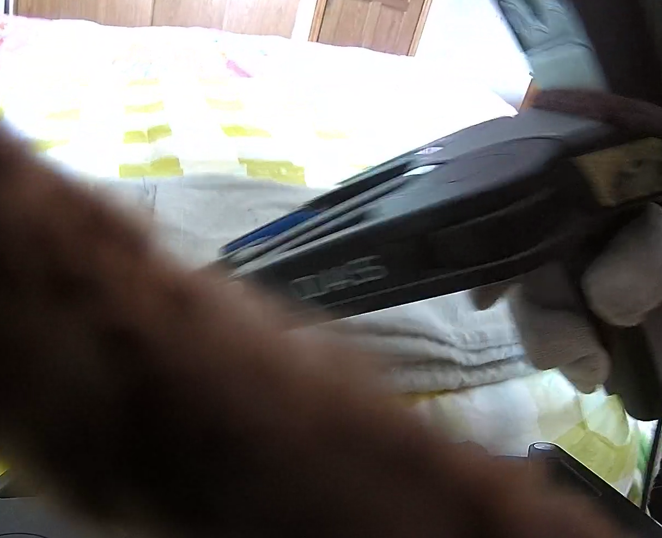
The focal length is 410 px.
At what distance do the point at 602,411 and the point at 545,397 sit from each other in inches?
2.39

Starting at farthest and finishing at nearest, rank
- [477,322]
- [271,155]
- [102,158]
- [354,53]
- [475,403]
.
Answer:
[354,53]
[271,155]
[102,158]
[477,322]
[475,403]

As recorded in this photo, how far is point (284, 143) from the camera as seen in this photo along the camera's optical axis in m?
0.441

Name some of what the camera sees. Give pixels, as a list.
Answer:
- blurred brown sleeve (107, 301)

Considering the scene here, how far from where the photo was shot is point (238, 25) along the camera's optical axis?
2071 millimetres

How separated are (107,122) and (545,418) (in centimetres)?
53.0

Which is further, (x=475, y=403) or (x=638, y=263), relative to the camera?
(x=475, y=403)

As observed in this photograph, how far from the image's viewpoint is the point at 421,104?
2.550ft

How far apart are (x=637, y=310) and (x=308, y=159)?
1.190ft

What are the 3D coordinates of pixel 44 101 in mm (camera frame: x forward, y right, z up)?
(438, -394, 255)

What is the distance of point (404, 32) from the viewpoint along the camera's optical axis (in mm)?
2905

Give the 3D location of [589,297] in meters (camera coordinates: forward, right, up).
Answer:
(0.108, 0.081, -0.006)

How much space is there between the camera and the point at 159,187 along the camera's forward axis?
0.972 ft

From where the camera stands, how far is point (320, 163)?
0.414 m

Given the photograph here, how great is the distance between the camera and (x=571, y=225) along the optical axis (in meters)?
0.079

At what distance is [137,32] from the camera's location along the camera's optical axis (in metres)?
0.904

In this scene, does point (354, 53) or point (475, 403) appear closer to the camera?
point (475, 403)

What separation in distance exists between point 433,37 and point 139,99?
3182mm
